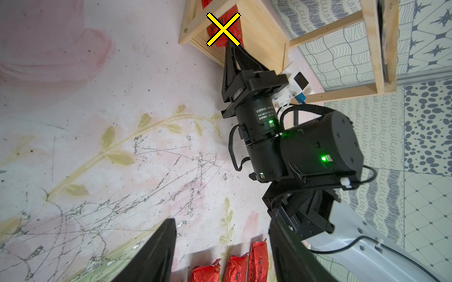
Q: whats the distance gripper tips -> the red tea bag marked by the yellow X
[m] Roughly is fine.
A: 0.26
